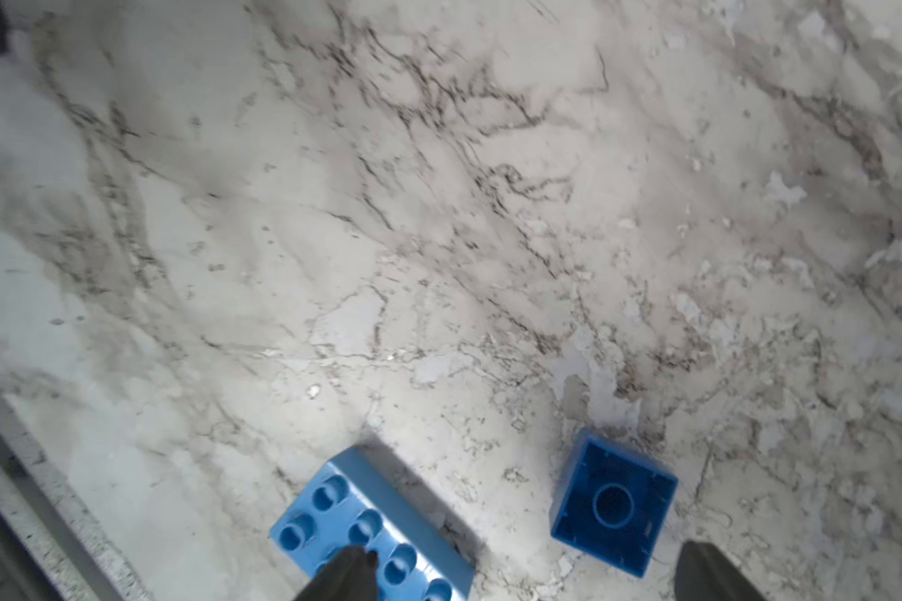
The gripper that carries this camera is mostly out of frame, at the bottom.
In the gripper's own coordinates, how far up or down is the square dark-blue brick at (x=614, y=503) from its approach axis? In the tool frame, the vertical correction needed to align with the square dark-blue brick at (x=614, y=503) is 3.0 centimetres down.
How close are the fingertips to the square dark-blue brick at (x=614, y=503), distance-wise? The square dark-blue brick at (x=614, y=503) is 6.3 centimetres away.
